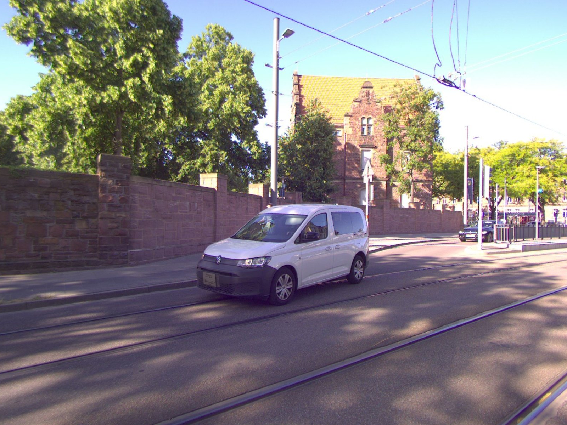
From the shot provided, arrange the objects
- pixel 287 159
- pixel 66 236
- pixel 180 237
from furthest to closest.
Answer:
1. pixel 287 159
2. pixel 180 237
3. pixel 66 236

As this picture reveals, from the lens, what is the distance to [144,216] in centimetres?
956

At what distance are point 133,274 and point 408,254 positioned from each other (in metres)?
10.1

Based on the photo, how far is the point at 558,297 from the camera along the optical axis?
6.83 metres

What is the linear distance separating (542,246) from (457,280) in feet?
44.1

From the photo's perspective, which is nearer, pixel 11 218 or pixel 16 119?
pixel 11 218

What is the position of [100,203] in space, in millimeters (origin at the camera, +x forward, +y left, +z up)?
(8662, 4585, 212)

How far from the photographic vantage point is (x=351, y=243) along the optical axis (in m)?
7.98

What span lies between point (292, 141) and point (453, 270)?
18.9 meters

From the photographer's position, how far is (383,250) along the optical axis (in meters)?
15.0

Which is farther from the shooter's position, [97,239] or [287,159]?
[287,159]

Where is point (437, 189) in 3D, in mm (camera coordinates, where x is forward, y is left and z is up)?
(62614, -27283, 3942)

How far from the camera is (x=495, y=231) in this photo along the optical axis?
1873 centimetres

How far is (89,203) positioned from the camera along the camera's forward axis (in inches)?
338

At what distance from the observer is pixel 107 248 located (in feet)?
28.7

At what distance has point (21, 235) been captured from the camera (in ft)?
25.7

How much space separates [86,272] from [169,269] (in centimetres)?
181

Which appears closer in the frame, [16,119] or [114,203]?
[114,203]

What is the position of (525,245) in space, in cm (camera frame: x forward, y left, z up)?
(1756, -1201, -160)

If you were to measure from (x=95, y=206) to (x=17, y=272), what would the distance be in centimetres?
214

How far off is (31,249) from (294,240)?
6152 millimetres

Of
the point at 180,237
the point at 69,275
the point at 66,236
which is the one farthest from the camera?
the point at 180,237

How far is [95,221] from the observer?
8.67 metres
